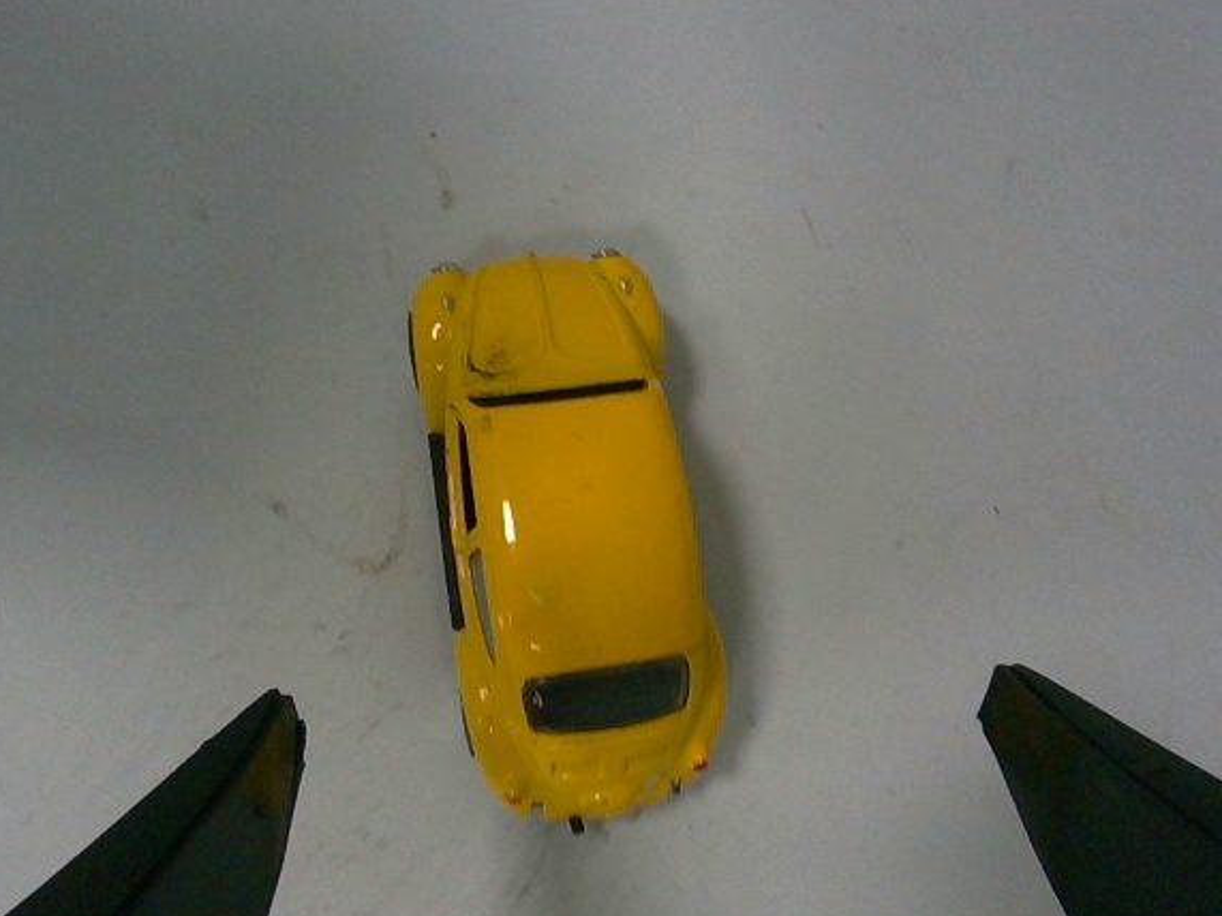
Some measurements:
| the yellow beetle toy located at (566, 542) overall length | 0.099 metres. |
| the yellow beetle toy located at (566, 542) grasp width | 0.044 metres. |
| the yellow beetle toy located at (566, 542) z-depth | 0.131 metres. |
